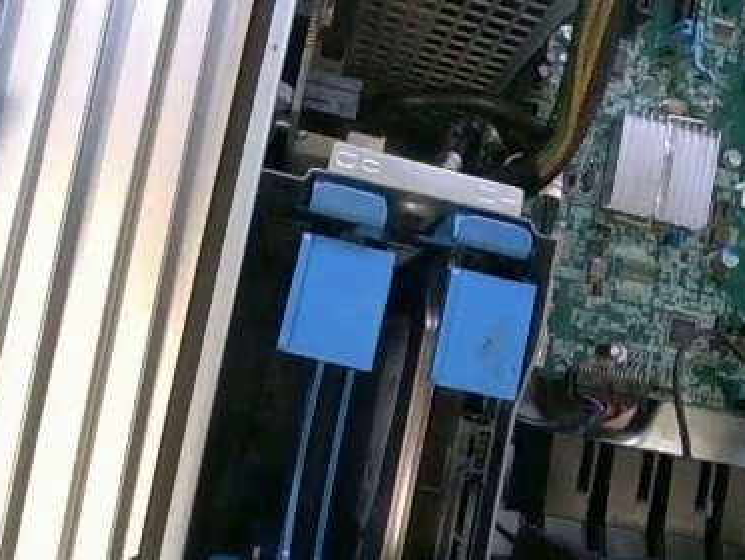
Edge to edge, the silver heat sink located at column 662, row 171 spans 0.043 m.
